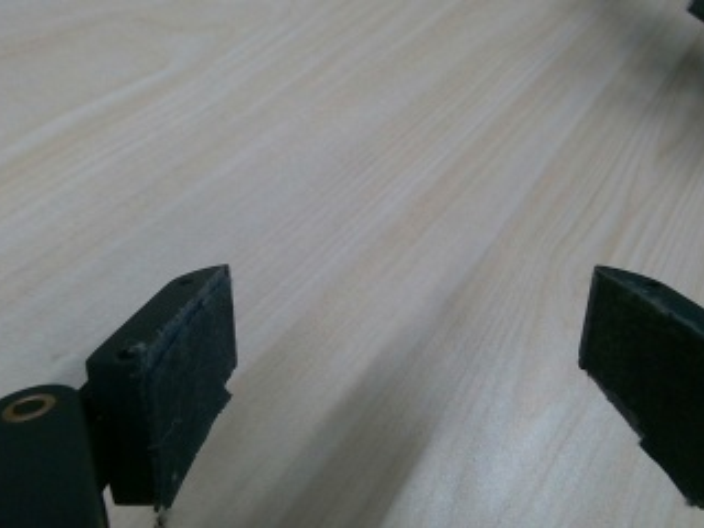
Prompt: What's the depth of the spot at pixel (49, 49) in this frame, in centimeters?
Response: 15.7 centimeters

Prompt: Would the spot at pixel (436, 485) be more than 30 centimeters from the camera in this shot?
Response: no

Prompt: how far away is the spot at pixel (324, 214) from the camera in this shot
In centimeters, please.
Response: 15.3 centimeters

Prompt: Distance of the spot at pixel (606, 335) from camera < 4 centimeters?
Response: no

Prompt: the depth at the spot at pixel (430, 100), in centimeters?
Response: 19.5 centimeters

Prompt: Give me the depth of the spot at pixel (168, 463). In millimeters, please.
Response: 70 millimeters

